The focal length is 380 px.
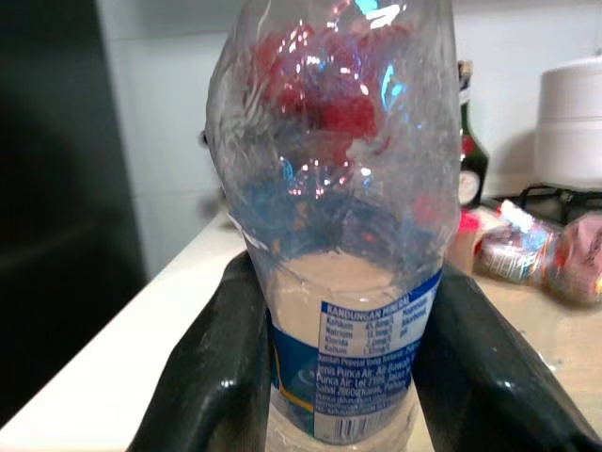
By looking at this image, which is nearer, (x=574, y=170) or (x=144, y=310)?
(x=144, y=310)

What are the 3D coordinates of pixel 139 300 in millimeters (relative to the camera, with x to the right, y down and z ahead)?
(-160, 74, 371)

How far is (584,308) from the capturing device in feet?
0.992

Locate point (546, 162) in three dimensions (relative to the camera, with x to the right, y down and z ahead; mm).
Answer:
(349, -89, 549)

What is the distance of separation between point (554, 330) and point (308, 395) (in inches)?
10.84

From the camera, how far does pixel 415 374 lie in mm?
78

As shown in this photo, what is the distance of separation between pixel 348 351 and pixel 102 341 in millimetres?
296

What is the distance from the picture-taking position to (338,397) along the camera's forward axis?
0.071 m

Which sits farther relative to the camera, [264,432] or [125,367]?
[125,367]

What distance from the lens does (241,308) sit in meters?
0.067

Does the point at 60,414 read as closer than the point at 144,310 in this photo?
Yes

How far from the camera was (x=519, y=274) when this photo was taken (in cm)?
31.9

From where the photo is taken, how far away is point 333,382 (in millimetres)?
69

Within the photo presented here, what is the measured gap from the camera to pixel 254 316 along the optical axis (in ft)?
0.218

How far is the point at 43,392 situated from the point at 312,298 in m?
0.261

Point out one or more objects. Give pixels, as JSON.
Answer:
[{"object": "water bottle", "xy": [338, 235]}]

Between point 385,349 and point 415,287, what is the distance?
0.48 inches

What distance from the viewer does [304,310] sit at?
64 mm
